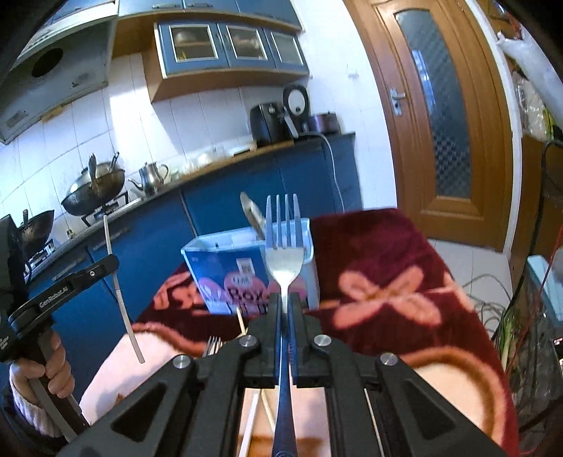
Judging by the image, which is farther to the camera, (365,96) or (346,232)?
(365,96)

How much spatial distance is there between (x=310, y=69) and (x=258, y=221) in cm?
161.7

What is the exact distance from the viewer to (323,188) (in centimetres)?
121.4

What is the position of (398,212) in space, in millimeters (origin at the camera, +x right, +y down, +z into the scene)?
(287, -78, 475)

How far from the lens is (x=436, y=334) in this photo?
18.3cm

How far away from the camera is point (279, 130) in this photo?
1.138 meters

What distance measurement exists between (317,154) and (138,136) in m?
1.018

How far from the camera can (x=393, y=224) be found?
1.399 ft

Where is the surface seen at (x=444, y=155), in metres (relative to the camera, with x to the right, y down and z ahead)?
(0.994, -0.542, 0.960)

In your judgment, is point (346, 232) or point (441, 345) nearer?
point (441, 345)

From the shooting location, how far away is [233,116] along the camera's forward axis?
4.098 feet

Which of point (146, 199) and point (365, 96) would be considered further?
point (365, 96)

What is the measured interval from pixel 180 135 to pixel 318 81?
1069mm

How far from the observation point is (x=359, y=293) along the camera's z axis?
31.2 centimetres

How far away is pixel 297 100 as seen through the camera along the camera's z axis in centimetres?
133.7

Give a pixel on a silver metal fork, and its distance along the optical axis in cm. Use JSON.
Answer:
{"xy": [284, 246], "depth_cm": 14.6}

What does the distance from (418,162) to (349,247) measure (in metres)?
1.151

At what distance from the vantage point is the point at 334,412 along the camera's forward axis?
0.135 feet
